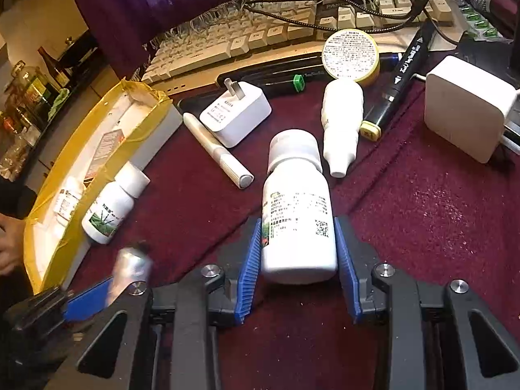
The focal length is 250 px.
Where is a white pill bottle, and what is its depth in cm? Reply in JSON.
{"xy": [298, 246], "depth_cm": 9.3}
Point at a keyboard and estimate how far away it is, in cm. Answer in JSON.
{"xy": [230, 38], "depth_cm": 27.3}
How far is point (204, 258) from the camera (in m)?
0.143
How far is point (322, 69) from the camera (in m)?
0.202
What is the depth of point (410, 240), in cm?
11.0
